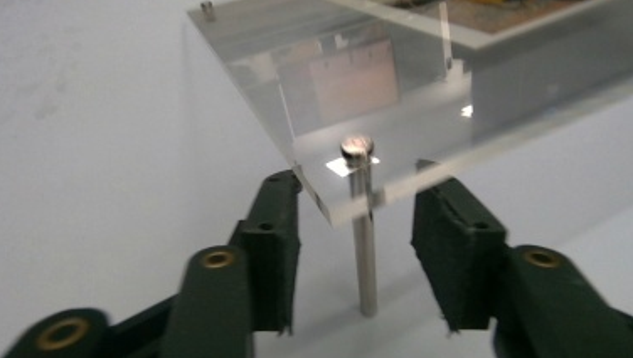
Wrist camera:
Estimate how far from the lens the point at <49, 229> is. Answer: The camera is 15.9 centimetres from the point at <49, 229>.
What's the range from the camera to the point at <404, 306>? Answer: Approximately 12.9 centimetres.
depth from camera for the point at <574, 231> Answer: The depth is 14.3 centimetres.
